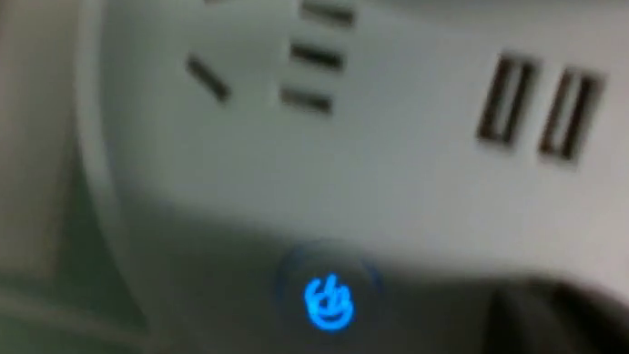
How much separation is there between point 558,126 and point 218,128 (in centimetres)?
4.7

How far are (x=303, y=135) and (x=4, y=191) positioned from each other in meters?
0.063

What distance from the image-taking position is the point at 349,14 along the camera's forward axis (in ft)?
0.370

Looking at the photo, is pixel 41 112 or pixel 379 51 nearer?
pixel 379 51

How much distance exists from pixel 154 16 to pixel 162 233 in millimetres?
33

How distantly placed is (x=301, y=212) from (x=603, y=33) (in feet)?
0.157

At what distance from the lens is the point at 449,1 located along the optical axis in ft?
0.368

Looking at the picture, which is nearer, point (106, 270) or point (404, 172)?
point (404, 172)

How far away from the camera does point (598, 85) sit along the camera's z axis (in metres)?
0.116

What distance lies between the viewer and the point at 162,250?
0.125m

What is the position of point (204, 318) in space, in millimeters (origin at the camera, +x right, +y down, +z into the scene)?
(-17, 22, 127)

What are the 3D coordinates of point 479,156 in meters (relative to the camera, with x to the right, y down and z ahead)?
(0.023, -0.003, 0.118)

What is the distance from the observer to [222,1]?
11.2 centimetres

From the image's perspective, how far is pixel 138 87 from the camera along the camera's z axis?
117 millimetres

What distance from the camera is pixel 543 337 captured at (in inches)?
3.90

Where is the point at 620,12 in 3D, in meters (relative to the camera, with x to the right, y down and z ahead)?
(0.041, -0.022, 0.113)

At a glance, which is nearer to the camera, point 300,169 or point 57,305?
point 300,169

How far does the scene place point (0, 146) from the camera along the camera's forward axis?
14.4 cm

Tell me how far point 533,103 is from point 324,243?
3.5 centimetres

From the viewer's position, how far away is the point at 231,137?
0.118m
